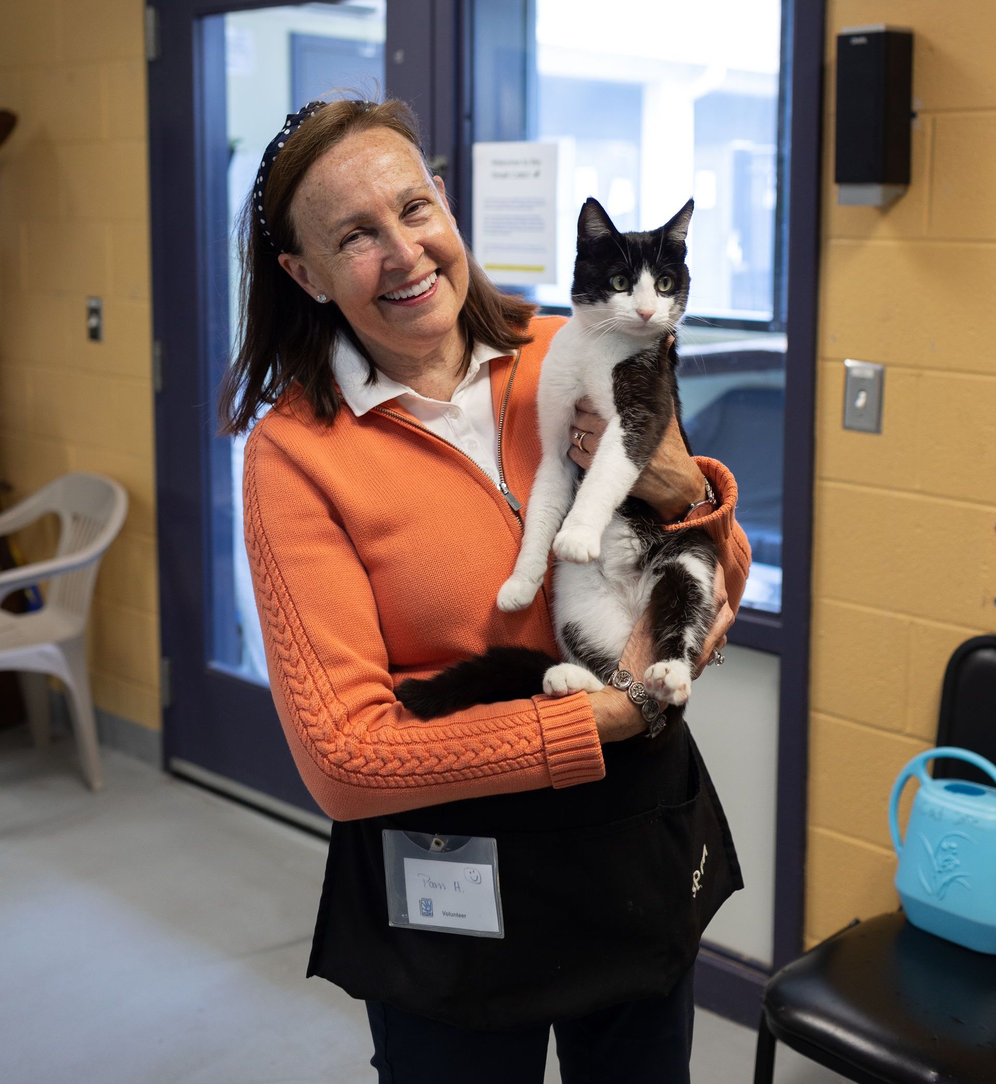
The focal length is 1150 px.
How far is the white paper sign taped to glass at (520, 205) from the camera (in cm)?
258.2
